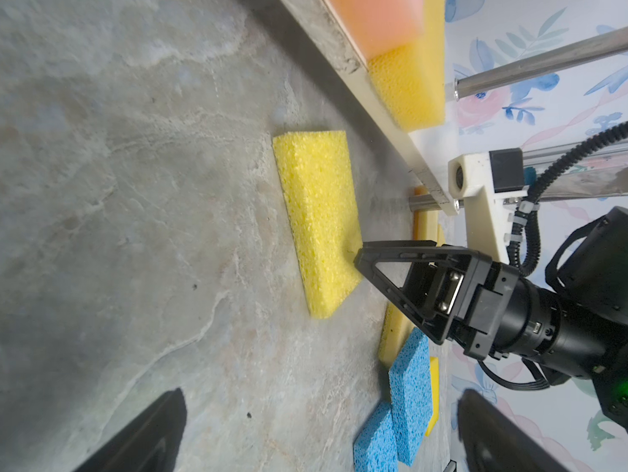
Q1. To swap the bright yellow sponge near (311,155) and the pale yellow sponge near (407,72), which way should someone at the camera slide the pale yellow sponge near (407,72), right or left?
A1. left

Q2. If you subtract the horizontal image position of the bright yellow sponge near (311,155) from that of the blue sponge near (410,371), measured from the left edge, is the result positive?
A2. yes

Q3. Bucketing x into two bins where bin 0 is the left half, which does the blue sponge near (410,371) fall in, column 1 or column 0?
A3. column 1

